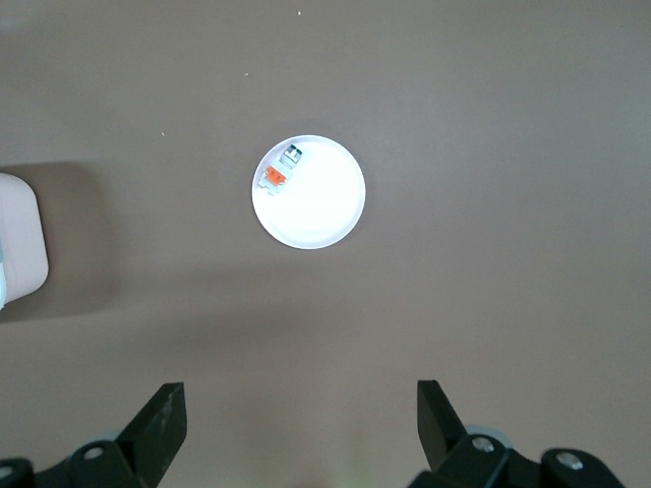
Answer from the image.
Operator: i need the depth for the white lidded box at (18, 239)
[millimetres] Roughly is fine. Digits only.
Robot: 574
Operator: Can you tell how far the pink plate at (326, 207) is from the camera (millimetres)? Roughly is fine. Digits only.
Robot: 660
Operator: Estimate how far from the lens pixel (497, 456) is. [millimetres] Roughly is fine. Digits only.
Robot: 99
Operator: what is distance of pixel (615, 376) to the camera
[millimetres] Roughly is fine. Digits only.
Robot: 711
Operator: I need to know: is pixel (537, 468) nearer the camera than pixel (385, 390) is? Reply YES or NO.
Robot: YES
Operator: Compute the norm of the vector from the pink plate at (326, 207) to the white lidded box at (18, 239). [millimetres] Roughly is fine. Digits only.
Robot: 463
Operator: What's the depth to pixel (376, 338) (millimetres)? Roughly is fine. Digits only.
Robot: 690
